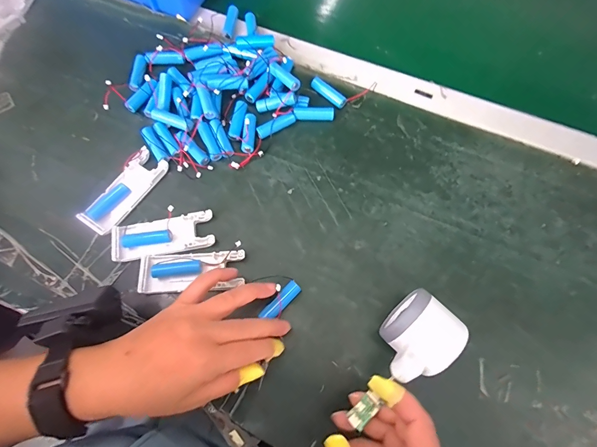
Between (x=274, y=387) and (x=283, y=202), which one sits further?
(x=283, y=202)

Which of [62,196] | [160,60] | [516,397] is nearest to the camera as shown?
[516,397]

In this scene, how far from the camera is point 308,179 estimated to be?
1.267 ft

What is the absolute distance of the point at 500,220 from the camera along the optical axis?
1.199 feet

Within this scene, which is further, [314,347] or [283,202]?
[283,202]

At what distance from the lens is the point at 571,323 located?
13.11 inches

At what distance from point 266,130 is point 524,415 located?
1.286 ft

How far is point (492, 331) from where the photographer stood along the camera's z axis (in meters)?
0.327

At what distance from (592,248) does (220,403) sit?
1.363 ft

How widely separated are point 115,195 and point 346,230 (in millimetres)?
258

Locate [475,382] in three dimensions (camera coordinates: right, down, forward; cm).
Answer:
(16.8, 15.1, 31.2)

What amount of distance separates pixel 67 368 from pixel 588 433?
17.36 inches

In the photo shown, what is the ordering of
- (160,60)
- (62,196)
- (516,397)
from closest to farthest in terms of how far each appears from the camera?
(516,397) < (62,196) < (160,60)

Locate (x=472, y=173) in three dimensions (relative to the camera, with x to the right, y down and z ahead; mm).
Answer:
(204, -59, 384)

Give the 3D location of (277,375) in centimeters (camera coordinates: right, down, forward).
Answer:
(-2.1, 14.6, 31.5)

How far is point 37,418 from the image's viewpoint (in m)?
0.229

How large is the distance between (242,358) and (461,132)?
36.0 centimetres

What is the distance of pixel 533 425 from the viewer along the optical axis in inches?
11.76

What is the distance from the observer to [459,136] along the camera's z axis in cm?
40.3

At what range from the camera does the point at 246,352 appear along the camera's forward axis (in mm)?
277

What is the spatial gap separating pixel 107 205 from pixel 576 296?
0.507 metres

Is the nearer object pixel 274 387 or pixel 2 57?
pixel 274 387

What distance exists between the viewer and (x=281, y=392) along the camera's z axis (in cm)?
31.0
